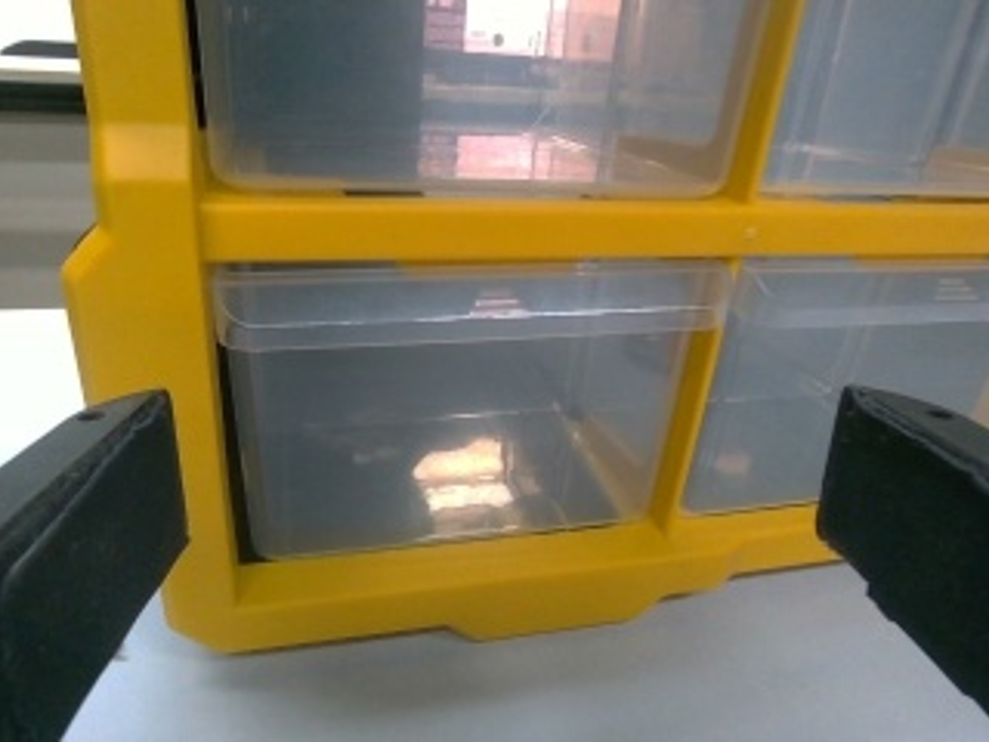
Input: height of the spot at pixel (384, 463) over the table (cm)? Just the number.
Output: 5.2
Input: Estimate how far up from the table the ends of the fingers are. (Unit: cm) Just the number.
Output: 9.4
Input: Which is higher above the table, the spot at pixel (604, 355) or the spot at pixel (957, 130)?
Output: spot at pixel (957, 130)
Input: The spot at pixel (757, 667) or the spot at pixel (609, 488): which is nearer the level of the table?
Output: spot at pixel (757, 667)
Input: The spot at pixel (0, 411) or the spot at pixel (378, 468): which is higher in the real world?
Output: spot at pixel (378, 468)
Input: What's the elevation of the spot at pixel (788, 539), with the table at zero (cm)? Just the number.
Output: 1.9
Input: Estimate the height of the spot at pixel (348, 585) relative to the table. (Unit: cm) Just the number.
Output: 2.4
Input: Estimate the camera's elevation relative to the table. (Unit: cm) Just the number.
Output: 15.3
